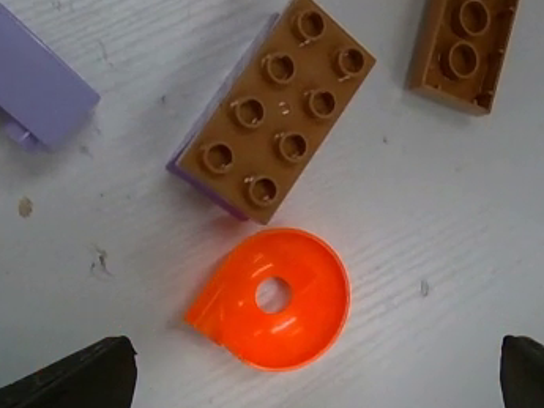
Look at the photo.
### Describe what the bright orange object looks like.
A round plastic piece with a central hole

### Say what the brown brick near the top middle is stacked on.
It is stacked on a purple brick.

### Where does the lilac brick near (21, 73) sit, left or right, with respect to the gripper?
Left.

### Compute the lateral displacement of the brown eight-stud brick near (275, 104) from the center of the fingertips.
0.5 inches left.

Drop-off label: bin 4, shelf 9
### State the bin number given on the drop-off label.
Bin 4

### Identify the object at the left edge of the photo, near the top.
It is a lilac toy building brick, partly out of view.

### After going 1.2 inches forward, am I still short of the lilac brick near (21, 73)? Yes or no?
Yes.

